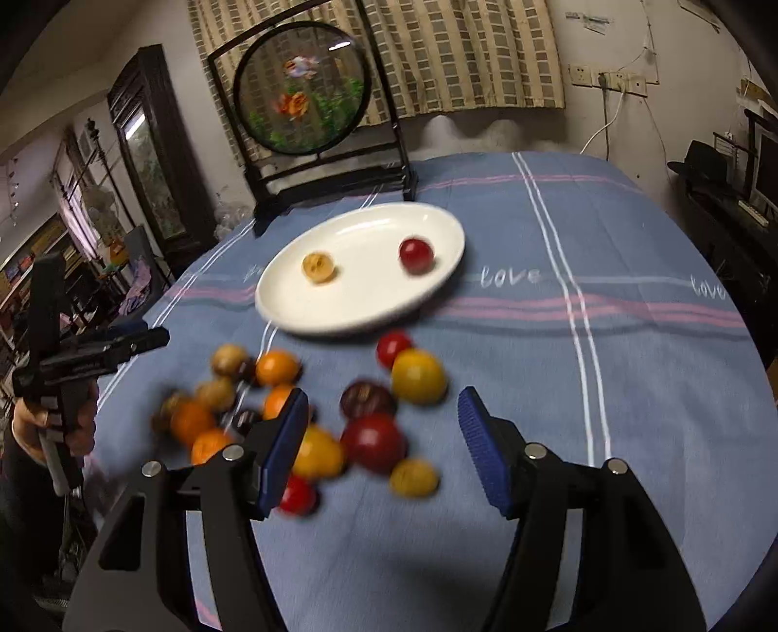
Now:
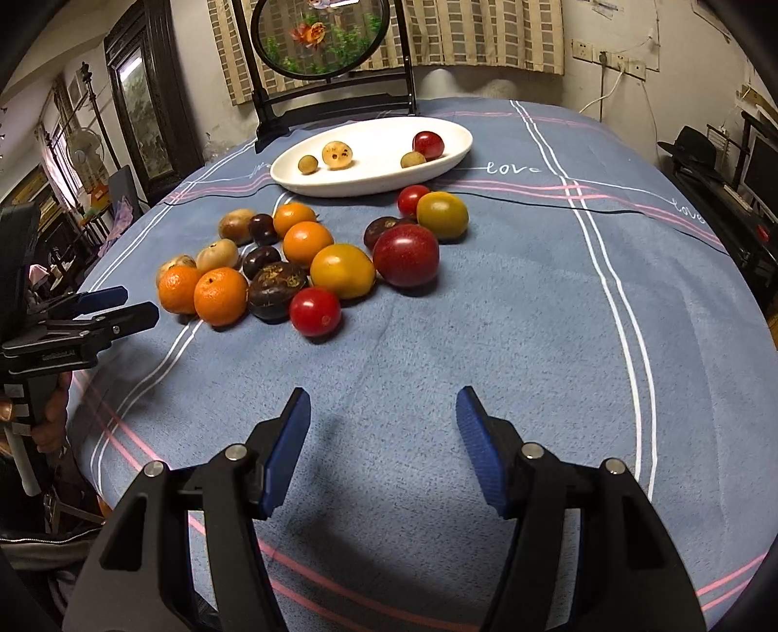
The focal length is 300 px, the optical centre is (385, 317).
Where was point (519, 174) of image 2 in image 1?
[515, 286]
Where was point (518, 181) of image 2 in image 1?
[514, 296]
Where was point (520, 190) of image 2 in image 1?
[515, 313]
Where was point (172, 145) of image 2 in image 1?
[182, 207]
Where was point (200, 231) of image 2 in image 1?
[198, 350]
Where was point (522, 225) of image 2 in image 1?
[510, 373]
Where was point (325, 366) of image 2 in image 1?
[303, 544]
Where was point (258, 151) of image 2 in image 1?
[258, 235]
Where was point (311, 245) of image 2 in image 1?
hidden
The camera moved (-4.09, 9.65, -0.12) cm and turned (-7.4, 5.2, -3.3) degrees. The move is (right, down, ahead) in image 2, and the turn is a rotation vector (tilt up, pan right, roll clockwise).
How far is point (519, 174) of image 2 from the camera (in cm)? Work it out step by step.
Same point in image 1: (515, 286)
Lens distortion: too large to triangulate
Estimated depth: about 27.7 cm
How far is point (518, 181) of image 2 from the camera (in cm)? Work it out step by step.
Same point in image 1: (514, 296)
Lens distortion: too large to triangulate
Estimated depth: about 26.9 cm
